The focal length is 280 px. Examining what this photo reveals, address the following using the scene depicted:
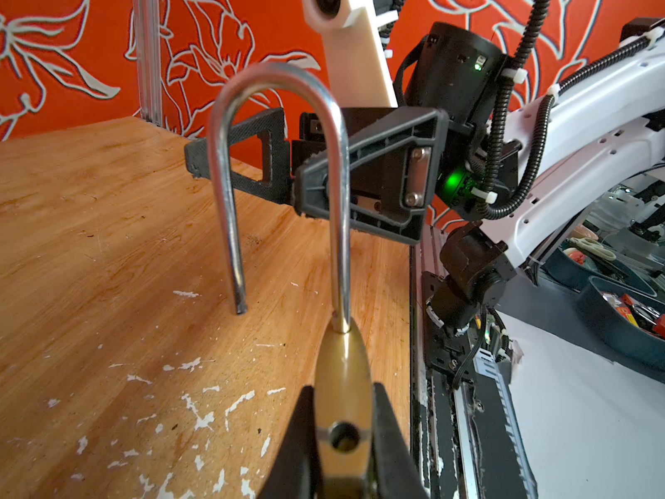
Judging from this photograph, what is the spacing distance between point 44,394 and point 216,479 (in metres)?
0.16

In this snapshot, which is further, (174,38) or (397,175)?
(174,38)

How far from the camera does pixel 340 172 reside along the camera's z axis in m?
0.07

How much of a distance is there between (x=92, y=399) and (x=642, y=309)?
884 mm

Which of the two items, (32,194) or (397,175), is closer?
(397,175)

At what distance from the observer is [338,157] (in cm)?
7.4

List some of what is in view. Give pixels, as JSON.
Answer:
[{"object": "padlock", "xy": [341, 367]}]

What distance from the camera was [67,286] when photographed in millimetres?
313

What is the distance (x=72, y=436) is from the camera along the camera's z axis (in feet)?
0.74

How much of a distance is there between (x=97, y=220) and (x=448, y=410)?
0.52 metres

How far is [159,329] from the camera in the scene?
307mm

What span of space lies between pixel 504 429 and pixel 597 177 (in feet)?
0.96

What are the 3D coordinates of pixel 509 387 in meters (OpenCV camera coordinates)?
(0.246, 0.178, 0.387)

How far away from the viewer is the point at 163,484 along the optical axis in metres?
0.22

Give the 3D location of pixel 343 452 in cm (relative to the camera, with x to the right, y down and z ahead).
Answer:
(0.3, 4.2, 6.4)

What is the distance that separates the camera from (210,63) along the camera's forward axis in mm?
648

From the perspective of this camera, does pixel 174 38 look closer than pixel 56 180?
No

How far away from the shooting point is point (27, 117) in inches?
19.66
